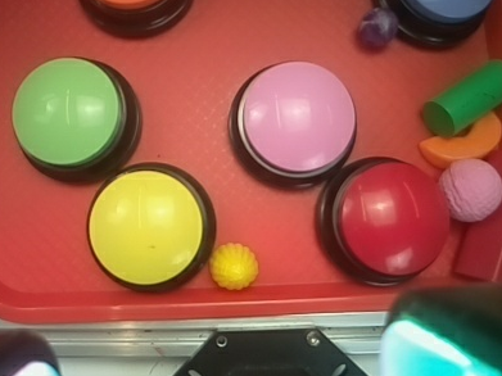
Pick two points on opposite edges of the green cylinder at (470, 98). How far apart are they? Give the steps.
Physical size ≈ 2.7 cm
Edge pixels: (460, 82), (482, 115)
Apparent size = √((482 - 460)² + (115 - 82)²) = 40 px
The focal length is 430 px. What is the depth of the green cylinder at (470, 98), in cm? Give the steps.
Distance from the camera = focal length · physical size / apparent size = 430 · 2.7 / 40 = 29.0 cm
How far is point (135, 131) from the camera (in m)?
0.29
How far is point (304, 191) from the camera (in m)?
0.30
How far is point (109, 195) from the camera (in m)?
0.27
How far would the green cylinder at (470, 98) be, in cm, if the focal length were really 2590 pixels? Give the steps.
Distance from the camera = focal length · physical size / apparent size = 2590 · 2.7 / 40 = 174.8 cm
